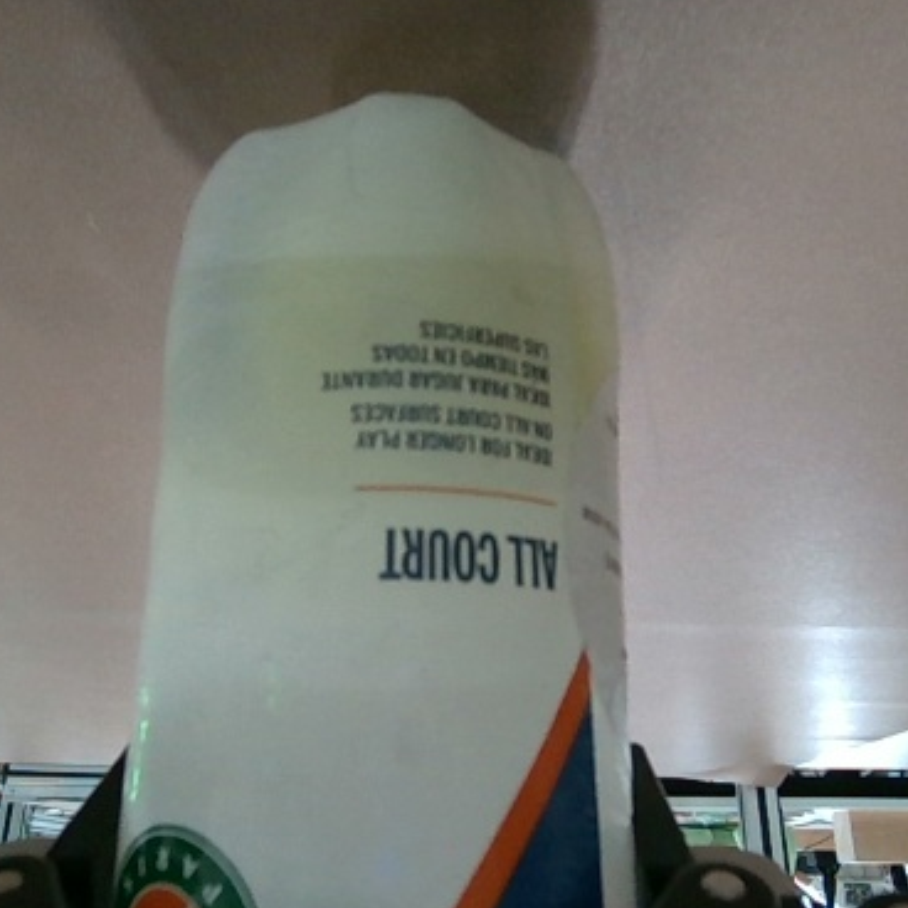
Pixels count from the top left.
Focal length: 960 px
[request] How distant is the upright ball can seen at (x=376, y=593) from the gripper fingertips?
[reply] 68 mm
